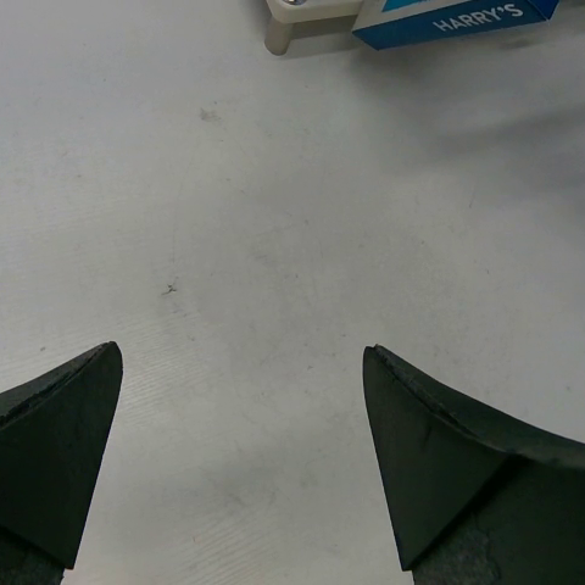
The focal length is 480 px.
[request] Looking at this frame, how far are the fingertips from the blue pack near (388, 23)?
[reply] 33.7 centimeters
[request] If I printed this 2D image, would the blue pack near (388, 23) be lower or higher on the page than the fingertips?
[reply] higher
